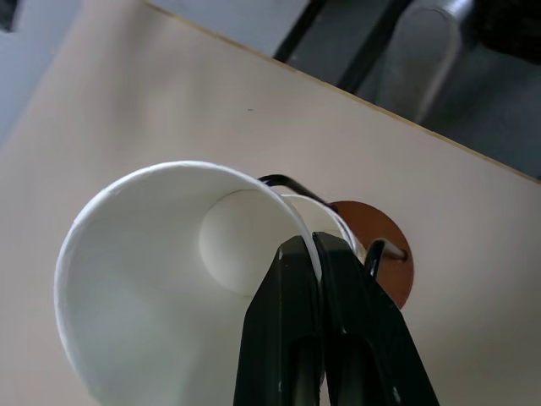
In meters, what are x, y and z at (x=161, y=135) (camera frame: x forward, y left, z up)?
(0.363, 0.119, 0.075)

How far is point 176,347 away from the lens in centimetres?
10.5

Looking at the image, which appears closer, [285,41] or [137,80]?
[137,80]

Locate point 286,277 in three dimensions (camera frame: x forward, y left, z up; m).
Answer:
(0.070, -0.003, -0.015)

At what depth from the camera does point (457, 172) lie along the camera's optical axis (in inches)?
9.50

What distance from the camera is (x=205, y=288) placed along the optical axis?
0.139 m

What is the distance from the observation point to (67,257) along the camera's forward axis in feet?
0.254

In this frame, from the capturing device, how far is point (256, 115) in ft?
1.031

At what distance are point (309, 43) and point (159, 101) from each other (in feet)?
2.359

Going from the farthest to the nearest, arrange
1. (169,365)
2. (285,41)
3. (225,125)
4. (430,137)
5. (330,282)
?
(285,41)
(225,125)
(430,137)
(169,365)
(330,282)

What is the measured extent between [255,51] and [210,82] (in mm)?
55

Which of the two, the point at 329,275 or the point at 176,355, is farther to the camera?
the point at 176,355

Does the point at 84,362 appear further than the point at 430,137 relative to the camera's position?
No

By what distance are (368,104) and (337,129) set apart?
0.032 m

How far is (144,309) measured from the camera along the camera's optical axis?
0.104 m

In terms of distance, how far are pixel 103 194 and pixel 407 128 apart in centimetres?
23.8

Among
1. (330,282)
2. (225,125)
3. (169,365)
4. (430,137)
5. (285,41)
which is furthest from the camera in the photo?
(285,41)

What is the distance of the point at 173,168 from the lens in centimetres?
7.5

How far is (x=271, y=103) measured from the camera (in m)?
0.309

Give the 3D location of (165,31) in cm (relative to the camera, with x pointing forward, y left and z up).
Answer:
(37.7, 12.0, 19.7)

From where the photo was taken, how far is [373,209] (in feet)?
0.823

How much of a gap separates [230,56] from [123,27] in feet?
0.565

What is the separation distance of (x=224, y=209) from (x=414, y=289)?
0.170 m
